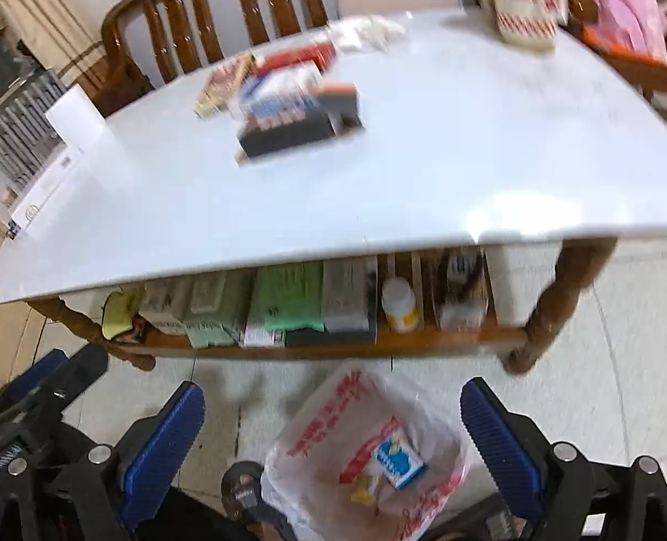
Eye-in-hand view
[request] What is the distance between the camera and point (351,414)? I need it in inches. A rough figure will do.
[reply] Roughly 21 inches.
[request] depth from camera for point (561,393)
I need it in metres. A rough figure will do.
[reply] Its depth is about 0.52 metres.
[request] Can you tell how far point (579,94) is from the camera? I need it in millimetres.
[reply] It's 213 millimetres away.
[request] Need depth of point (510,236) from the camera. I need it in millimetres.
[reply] It's about 169 millimetres away.
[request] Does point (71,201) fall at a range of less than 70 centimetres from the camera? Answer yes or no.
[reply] Yes
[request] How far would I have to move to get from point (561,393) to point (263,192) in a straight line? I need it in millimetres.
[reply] roughly 648 millimetres
